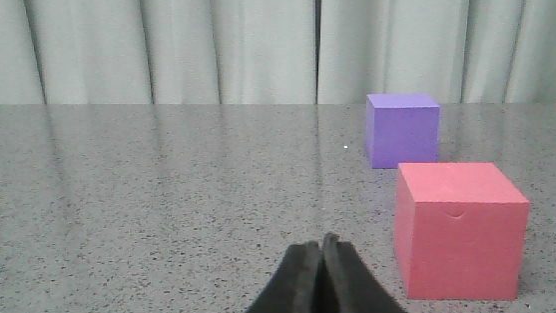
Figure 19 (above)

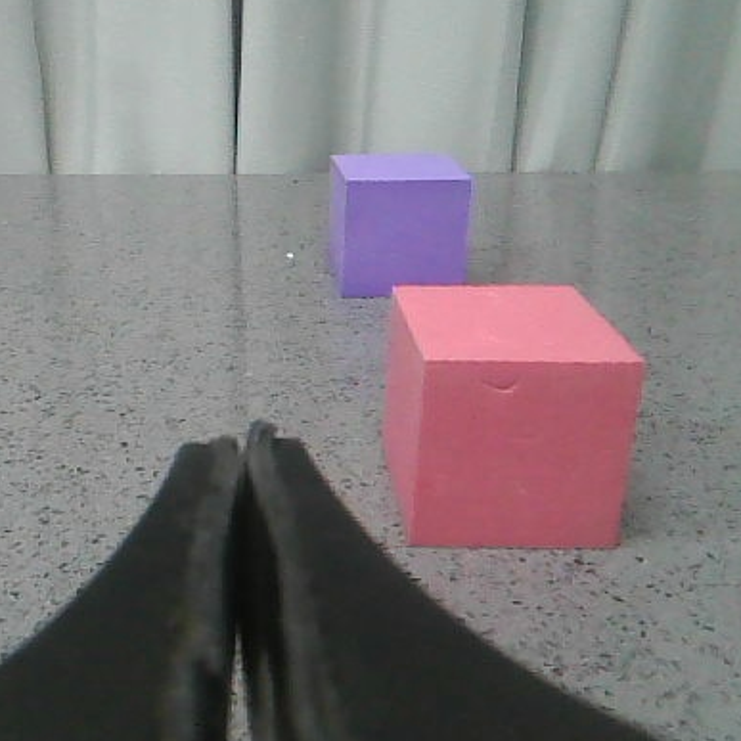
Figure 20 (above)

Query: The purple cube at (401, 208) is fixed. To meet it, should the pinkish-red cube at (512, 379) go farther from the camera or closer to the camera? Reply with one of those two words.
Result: farther
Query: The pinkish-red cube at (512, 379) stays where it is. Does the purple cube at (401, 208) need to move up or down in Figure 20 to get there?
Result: down
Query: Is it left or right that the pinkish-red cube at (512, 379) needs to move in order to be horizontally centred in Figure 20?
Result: left
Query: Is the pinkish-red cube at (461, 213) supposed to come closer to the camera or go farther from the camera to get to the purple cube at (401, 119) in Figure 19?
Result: farther
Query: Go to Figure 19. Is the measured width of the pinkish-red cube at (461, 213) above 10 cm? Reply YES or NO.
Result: NO
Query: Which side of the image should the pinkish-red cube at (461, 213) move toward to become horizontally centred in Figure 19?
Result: left
